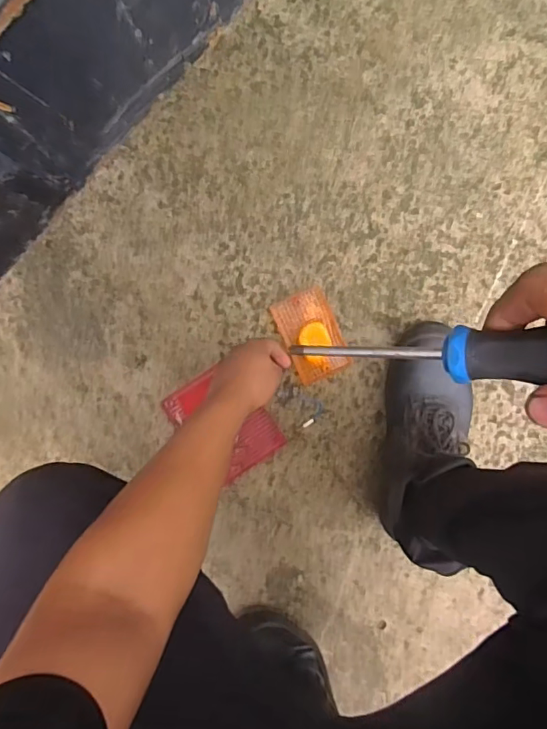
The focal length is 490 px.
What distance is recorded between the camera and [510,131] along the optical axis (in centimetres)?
63.6

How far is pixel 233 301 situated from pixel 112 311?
17.0 cm

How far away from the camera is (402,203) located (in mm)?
656

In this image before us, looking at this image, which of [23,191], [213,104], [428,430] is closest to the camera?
[23,191]

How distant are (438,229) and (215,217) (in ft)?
1.021

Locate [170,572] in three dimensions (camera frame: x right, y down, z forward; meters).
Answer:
(-0.074, 0.151, 0.372)

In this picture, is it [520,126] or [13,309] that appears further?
[13,309]

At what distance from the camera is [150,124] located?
2.191 feet

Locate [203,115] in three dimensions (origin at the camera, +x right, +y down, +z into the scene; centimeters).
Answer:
(-9.5, -34.3, 66.4)

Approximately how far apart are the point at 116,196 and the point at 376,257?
1.210 ft

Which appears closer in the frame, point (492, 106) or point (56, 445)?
point (492, 106)

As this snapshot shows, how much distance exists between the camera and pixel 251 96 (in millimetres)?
658

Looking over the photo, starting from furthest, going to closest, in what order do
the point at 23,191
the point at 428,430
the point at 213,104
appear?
1. the point at 213,104
2. the point at 428,430
3. the point at 23,191

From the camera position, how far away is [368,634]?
71.2cm

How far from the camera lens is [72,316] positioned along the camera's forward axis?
0.703m

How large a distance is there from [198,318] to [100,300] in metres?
0.137

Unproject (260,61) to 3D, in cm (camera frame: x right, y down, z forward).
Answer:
(-1.7, -41.6, 65.2)

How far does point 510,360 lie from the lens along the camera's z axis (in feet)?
0.667

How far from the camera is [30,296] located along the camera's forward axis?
2.313 ft

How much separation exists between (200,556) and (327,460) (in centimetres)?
32.0

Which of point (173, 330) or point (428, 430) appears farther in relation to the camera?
point (173, 330)

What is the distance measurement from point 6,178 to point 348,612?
27.21 inches

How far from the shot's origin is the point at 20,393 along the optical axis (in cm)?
71.5
